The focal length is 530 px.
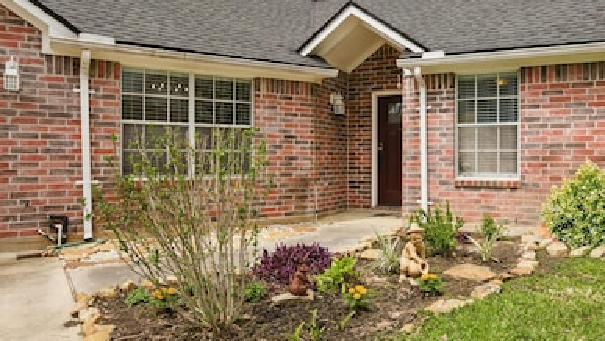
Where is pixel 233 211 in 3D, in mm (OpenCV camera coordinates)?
(-482, 299, 3879)

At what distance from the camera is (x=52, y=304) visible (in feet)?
16.0

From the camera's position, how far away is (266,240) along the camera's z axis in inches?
300

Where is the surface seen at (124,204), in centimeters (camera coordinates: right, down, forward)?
(-123, 24, 386)

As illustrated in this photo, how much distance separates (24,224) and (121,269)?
2343mm

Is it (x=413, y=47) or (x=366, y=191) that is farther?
(x=366, y=191)

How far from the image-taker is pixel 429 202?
893cm

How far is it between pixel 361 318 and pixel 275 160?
229 inches

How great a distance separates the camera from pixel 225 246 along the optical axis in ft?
12.6

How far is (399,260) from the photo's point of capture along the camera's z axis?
5.22 m

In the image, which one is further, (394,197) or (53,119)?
(394,197)

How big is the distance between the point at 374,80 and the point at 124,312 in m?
7.71

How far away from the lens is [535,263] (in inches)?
211

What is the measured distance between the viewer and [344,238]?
7578 mm

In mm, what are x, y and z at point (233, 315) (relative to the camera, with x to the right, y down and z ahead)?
(-460, 991, 3681)

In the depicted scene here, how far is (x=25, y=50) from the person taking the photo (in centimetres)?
752

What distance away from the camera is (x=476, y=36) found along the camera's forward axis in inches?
340

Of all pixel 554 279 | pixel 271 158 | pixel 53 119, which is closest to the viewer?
pixel 554 279

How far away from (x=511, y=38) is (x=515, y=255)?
3.96 m

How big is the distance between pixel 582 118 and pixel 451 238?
3565 millimetres

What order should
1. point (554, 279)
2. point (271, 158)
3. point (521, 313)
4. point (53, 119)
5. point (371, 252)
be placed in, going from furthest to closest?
point (271, 158)
point (53, 119)
point (371, 252)
point (554, 279)
point (521, 313)

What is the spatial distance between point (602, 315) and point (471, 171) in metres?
5.18

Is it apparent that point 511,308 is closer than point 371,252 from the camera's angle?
Yes
